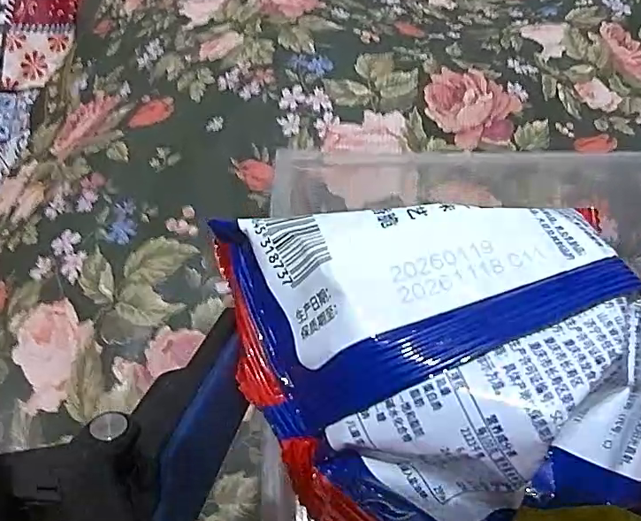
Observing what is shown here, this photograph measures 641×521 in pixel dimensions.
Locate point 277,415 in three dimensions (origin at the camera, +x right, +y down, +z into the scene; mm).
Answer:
(-9, 28, 95)

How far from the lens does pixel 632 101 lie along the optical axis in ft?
1.023

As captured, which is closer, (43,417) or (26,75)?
(43,417)

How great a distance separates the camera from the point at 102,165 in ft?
0.899

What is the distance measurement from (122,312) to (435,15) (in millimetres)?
339

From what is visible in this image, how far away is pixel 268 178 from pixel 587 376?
196mm

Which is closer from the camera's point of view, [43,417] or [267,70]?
[43,417]

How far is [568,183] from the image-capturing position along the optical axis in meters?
0.181

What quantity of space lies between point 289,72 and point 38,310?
18.4cm

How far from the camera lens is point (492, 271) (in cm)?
9.9

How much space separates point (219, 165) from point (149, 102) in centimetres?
8.3

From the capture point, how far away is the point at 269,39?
318 millimetres

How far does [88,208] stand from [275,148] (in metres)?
0.101

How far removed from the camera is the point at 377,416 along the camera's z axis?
3.42 inches

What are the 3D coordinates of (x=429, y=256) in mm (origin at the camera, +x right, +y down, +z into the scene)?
(20, -1, 101)

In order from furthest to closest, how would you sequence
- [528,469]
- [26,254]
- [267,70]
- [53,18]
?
[53,18]
[267,70]
[26,254]
[528,469]

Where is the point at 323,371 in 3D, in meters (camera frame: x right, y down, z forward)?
(0.000, 0.019, 0.093)

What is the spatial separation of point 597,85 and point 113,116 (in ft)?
1.065

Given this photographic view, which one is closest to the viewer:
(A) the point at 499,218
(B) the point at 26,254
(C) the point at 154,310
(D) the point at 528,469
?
(D) the point at 528,469

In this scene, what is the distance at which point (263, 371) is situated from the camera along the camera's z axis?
0.329 ft

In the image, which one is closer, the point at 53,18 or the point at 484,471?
the point at 484,471

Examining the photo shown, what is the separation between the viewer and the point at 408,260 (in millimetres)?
101

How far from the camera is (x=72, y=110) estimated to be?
0.356m
